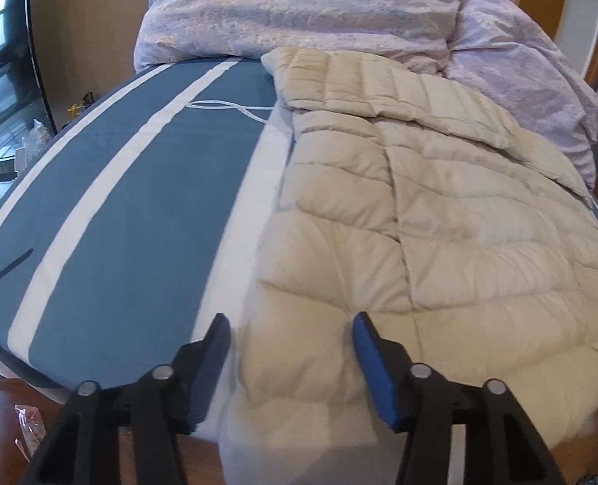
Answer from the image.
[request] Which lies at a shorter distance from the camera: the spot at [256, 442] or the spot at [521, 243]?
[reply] spot at [256, 442]
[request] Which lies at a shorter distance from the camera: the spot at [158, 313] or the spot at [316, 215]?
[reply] spot at [158, 313]
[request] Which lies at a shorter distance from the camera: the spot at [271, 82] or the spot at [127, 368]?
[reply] spot at [127, 368]
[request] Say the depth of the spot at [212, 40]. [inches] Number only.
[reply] 14.6
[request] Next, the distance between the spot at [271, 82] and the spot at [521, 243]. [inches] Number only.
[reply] 13.9
